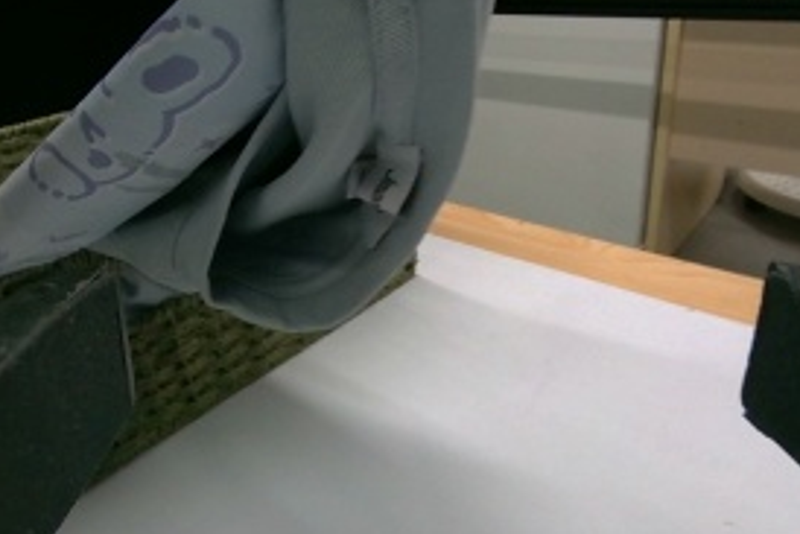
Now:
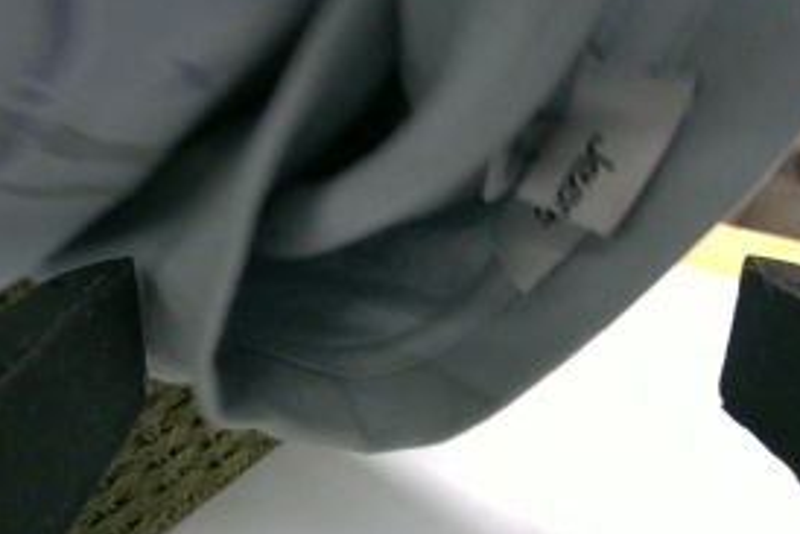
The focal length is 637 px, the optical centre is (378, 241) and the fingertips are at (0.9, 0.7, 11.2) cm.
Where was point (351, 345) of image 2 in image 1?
[284, 282]
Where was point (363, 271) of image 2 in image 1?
[292, 244]
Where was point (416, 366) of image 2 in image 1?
[317, 291]
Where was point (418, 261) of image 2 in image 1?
[323, 237]
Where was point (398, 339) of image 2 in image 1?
[309, 278]
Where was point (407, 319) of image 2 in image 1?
[314, 268]
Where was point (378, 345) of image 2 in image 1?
[298, 282]
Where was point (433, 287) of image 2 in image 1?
[330, 251]
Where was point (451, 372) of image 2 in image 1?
[335, 293]
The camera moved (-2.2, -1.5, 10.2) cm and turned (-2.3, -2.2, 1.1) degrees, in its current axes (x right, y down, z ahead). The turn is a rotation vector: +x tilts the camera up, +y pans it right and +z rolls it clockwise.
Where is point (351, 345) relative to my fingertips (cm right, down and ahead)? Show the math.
In image 1: (284, 282)
Lens distortion: small
Without the rotation = (284, 282) rotated by (2.3, 2.2, -1.1) degrees = (310, 258)
Parallax in y = 258 - 345 = -87 px
Pixels from centre = 258 - 241 = 17 px
Depth = (focal length * move down - pixels from centre * move ahead) / parallax = (637 * (-1.5) - 17 * 10.2) / (-87) = (-955.5 - 173.4) / (-87) = -1128.9 / (-87) = 13.0 cm
Right of the camera = (x - centre x) * depth / focal length = (351 - 378) * 13.0 / 637 = -0.6 cm
Down from the camera = (y - centre y) * depth / focal length = (345 - 241) * 13.0 / 637 = 2.1 cm
From the fingertips = (right, down, depth) - fingertips = (-0.6, 2.1, 13.0) - (0.9, 0.7, 11.2) = (-1.5, 1.4, 1.8) cm
Between the fingers? no
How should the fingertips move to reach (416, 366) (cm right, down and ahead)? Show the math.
In image 1: (317, 291)
Lens distortion: small
Without the rotation = (317, 291) rotated by (2.3, 2.2, -1.1) degrees = (342, 266)
Parallax in y = 266 - 366 = -100 px
Pixels from centre = 266 - 241 = 25 px
Depth = (focal length * move down - pixels from centre * move ahead) / parallax = (637 * (-1.5) - 25 * 10.2) / (-100) = (-955.5 - 255) / (-100) = -1210.5 / (-100) = 12.1 cm
Right of the camera = (x - centre x) * depth / focal length = (416 - 378) * 12.1 / 637 = 0.7 cm
Down from the camera = (y - centre y) * depth / focal length = (366 - 241) * 12.1 / 637 = 2.4 cm
From the fingertips = (right, down, depth) - fingertips = (0.7, 2.4, 12.1) - (0.9, 0.7, 11.2) = (-0.2, 1.7, 0.9) cm
Between the fingers? no
